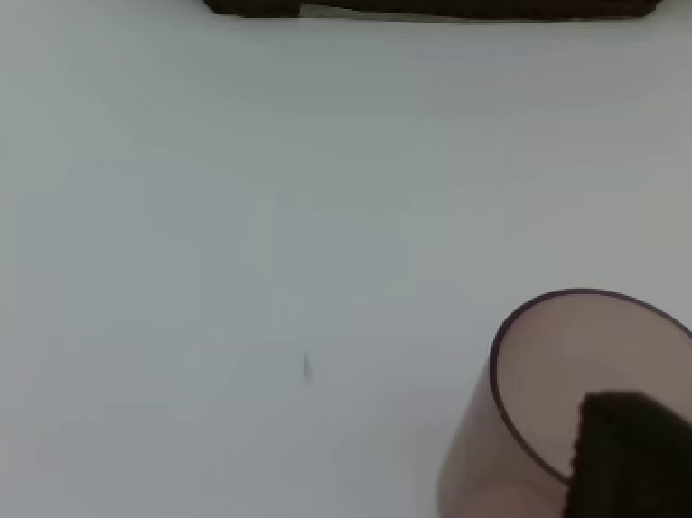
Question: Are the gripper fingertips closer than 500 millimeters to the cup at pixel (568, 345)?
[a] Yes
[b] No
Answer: [a]

